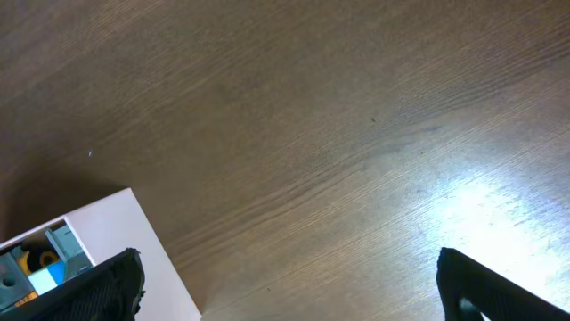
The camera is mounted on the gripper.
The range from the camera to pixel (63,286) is 6.8 centimeters.
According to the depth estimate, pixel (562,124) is 32.5 centimeters from the camera.
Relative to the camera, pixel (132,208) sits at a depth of 32.7 centimeters.
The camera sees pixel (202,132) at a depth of 33.2 centimeters.
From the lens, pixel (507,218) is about 34.0 centimeters away.
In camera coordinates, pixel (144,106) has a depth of 32.9 centimeters.
